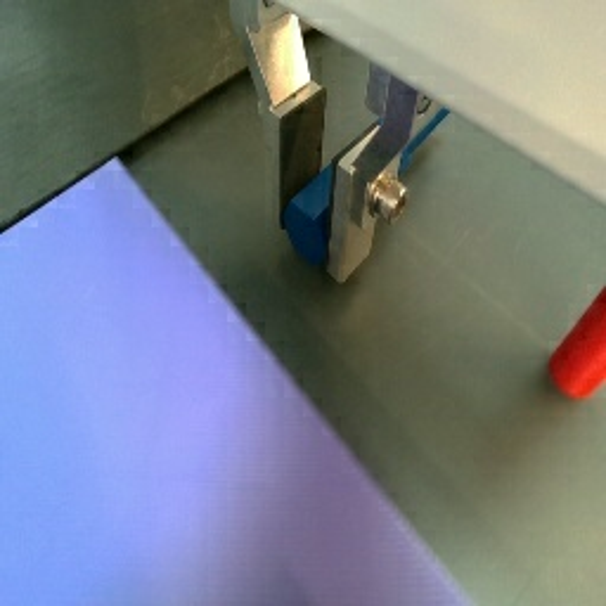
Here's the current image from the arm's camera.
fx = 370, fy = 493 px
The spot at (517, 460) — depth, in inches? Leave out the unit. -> 4.7
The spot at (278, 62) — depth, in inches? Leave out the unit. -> 4.9
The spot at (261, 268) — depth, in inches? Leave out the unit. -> 6.2
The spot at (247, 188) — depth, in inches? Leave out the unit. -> 7.1
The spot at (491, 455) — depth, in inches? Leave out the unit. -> 4.7
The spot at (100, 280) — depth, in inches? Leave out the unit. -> 3.4
